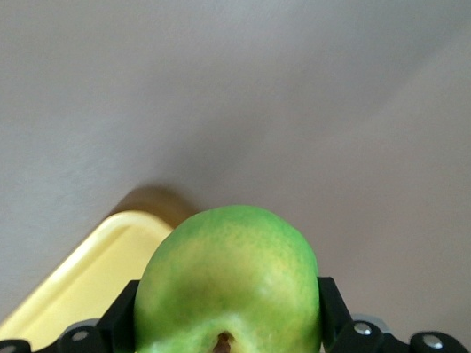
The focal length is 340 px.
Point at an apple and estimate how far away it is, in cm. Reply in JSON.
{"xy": [227, 302], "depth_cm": 11.9}
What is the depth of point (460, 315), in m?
0.396
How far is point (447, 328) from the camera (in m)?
0.402
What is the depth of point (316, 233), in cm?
34.8
